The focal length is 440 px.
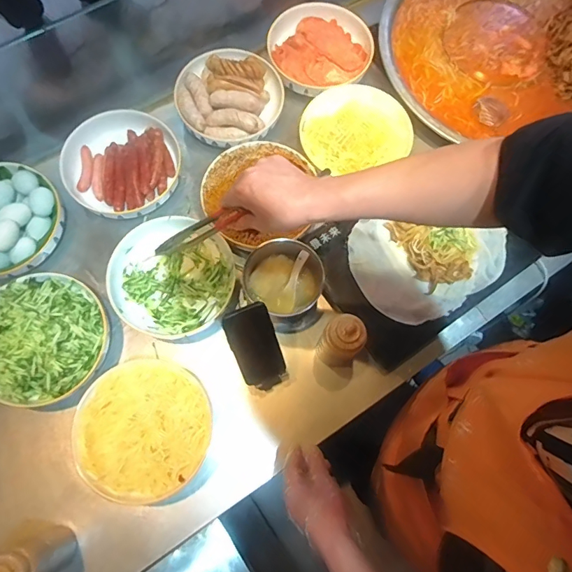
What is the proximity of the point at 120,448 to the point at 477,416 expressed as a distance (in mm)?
532

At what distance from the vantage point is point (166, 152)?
0.884m

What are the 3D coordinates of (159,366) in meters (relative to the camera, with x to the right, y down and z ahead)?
(-0.213, 0.137, 0.750)

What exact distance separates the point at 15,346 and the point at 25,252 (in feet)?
0.627

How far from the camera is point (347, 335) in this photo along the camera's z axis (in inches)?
26.48

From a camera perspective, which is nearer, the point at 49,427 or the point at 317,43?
the point at 49,427

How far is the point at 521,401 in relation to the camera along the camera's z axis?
1.142 feet

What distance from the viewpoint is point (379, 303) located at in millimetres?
825

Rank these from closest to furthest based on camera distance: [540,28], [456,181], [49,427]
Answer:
1. [456,181]
2. [49,427]
3. [540,28]

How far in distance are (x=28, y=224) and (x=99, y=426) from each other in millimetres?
396

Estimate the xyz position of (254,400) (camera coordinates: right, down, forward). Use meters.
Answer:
(-0.056, 0.205, 0.794)

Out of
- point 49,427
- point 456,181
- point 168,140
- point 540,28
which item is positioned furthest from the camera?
point 540,28

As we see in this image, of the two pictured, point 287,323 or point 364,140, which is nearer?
point 287,323

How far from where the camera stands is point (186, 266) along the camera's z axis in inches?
33.61

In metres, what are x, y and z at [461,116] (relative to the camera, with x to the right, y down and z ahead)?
(0.368, -0.355, 0.929)

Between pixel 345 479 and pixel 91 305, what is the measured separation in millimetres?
870

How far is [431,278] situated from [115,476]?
0.637 metres

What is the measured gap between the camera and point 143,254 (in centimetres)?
83.7

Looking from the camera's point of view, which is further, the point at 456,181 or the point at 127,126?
the point at 127,126

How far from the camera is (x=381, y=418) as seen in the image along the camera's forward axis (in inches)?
53.20

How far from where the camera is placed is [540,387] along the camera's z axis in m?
0.345

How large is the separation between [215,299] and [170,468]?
0.294m

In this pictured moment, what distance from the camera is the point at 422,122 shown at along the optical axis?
92.2 centimetres
